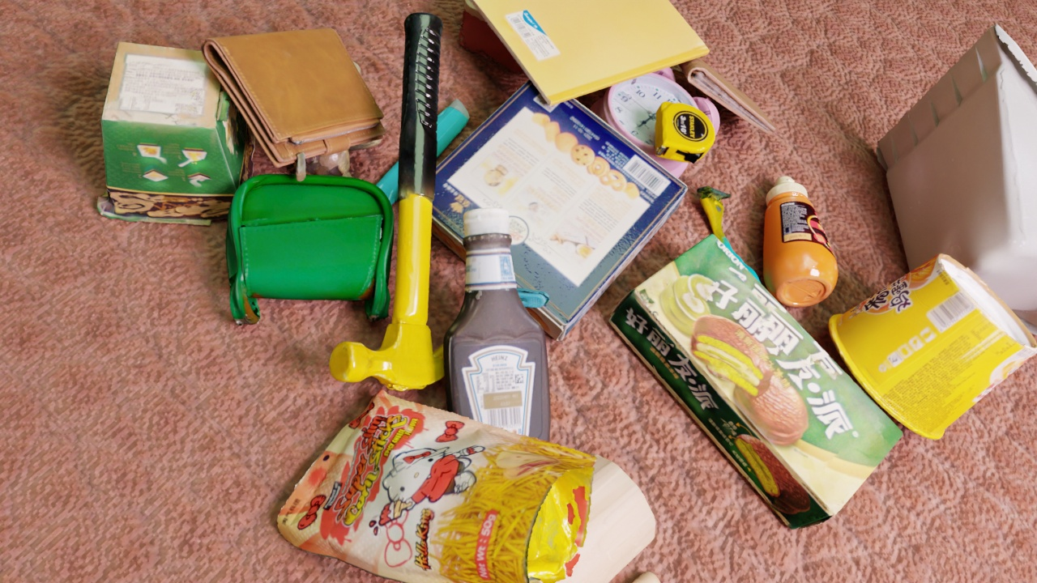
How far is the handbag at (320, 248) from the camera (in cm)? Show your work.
Edge pixels: (226, 246), (392, 246)
Physical size: about 13.5 cm
Size in pixels = 392 - 226 = 166 px
Focal length: about 740 px
Distance = focal length * physical size / size in pixels = 740 * 13.5 / 166 = 60.2 cm
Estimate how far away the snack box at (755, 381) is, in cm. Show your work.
Edge pixels: (650, 275), (856, 491)
Physical size: about 25.8 cm
Size in pixels = sqrt((856 - 650)^2 + (491 - 275)^2) = 298 px
Distance = focal length * physical size / size in pixels = 740 * 25.8 / 298 = 64.1 cm
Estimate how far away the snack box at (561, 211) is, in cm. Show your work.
Edge pixels: (470, 133), (625, 267)
Physical size: about 18.5 cm
Size in pixels = sqrt((625 - 470)^2 + (267 - 133)^2) = 205 px
Distance = focal length * physical size / size in pixels = 740 * 18.5 / 205 = 66.8 cm
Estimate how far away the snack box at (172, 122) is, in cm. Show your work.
Edge pixels: (172, 47), (172, 222)
Physical size: about 14.0 cm
Size in pixels = 222 - 47 = 175 px
Distance = focal length * physical size / size in pixels = 740 * 14.0 / 175 = 59.2 cm
